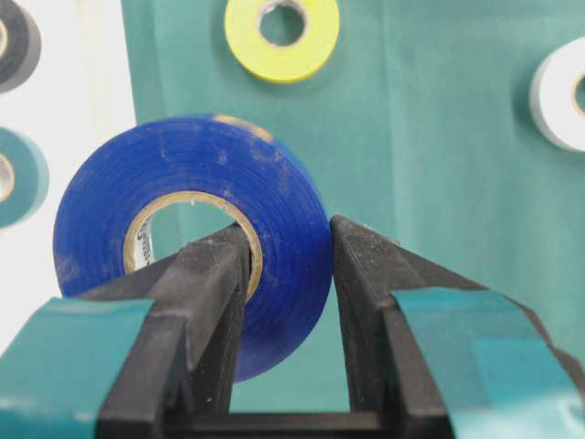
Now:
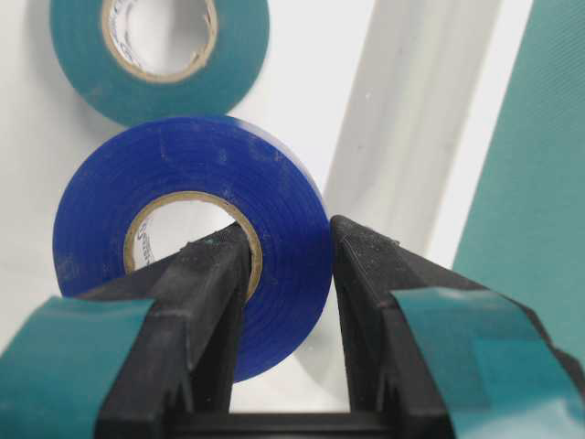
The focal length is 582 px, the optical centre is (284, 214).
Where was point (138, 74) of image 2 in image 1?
out of view
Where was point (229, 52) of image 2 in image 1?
[23, 178]
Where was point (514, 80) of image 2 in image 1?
hidden
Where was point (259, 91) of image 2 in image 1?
[53, 190]
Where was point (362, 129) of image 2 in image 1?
hidden
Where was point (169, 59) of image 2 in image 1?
[0, 192]
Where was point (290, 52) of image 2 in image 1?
[61, 166]
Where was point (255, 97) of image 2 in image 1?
[52, 194]
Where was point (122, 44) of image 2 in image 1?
out of view
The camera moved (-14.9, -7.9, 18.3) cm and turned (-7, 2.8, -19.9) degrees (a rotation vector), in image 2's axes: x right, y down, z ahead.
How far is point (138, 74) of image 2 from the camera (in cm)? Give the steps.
In image 1: out of view, so can't triangulate
Estimated depth ≈ 18.8 cm
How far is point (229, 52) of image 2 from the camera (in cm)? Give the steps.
In image 1: (23, 178)
Lens distortion: small
Corrected for the turn = (23, 178) rotated by (7, -2.8, 19.9) degrees = (24, 9)
Shift in x = 24 - 229 = -205 px
Pixels from centre = 24 - 284 = -260 px
Depth = (focal length · move right - pixels from centre · move ahead) / shift = (582 · (-14.9) - (-260) · 18.3) / (-205) = (-8671.8 - (-4758)) / (-205) = -3913.8 / (-205) = 19.1 cm
